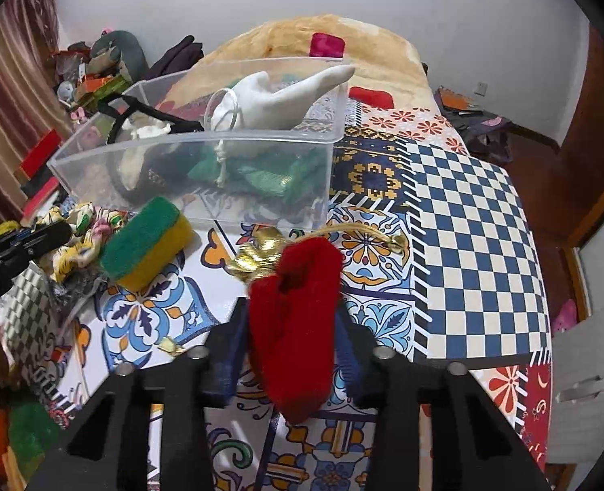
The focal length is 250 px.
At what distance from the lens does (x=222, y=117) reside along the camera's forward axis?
142 millimetres

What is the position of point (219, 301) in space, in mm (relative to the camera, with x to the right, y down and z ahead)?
(-47, 32, 137)

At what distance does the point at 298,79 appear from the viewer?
0.689ft

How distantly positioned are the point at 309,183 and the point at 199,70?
21.1cm

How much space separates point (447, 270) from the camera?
142 millimetres

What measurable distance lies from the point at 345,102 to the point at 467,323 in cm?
14.6

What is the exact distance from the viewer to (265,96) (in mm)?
125

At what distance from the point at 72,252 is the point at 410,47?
82.9 cm

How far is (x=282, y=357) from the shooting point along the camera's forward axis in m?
0.096

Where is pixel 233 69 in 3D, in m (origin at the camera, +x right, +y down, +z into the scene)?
(-0.069, -0.183, 0.206)

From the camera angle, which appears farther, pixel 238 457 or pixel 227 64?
pixel 227 64

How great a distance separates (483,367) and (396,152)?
18.9 cm

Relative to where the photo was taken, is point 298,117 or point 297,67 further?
point 297,67

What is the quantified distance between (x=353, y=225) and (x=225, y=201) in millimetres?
82

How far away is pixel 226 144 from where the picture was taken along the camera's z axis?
109 millimetres

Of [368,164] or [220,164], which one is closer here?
[220,164]

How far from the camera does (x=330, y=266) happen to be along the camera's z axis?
0.118 m

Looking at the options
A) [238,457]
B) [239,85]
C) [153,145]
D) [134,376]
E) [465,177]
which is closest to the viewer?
[134,376]

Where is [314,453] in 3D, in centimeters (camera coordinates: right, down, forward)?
(0.8, 9.9, 8.8)

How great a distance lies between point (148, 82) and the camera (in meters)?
0.212

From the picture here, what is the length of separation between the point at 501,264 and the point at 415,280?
79 millimetres

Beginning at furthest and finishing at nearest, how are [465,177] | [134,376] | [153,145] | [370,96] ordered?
[370,96]
[465,177]
[153,145]
[134,376]

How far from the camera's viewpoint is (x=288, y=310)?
109 mm
